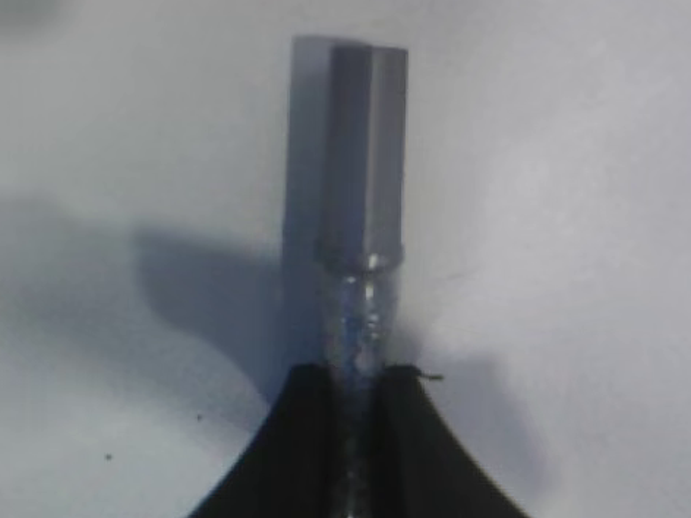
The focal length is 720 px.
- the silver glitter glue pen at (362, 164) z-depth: 11 cm
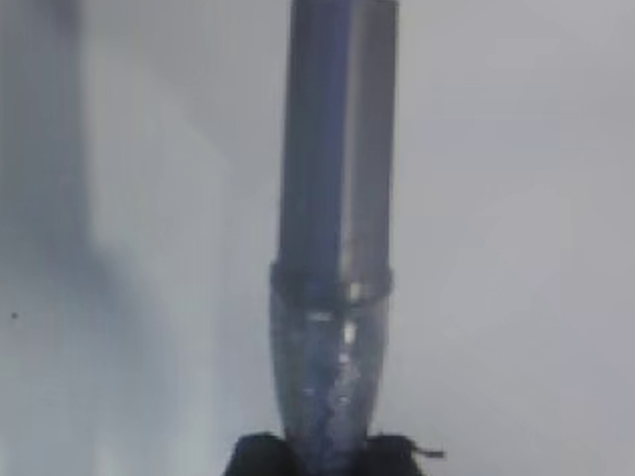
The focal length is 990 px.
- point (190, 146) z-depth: 17 cm
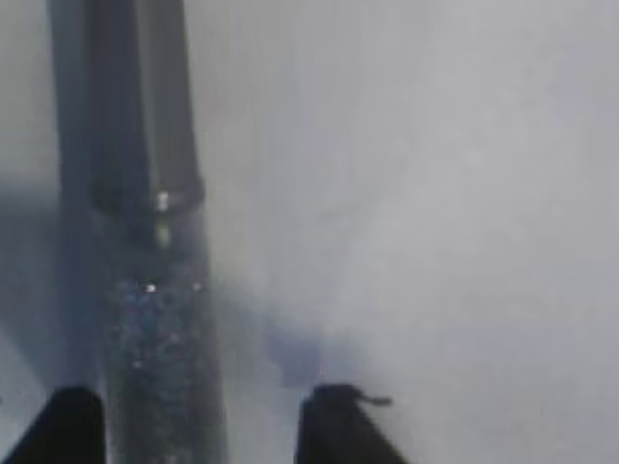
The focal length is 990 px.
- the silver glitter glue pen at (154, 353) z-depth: 12 cm
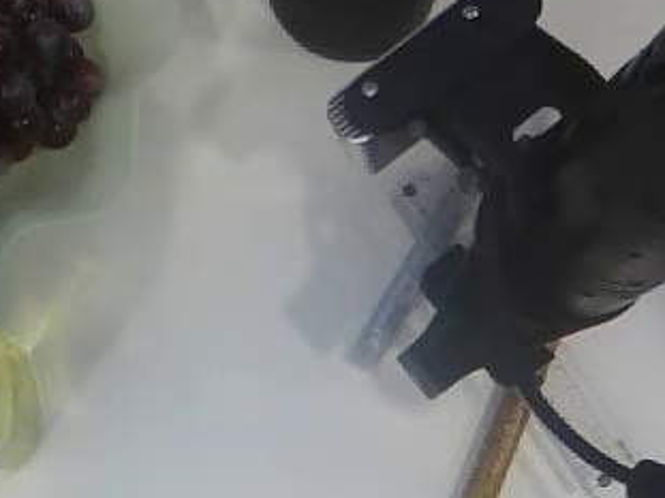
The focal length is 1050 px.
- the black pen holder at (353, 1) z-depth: 45 cm
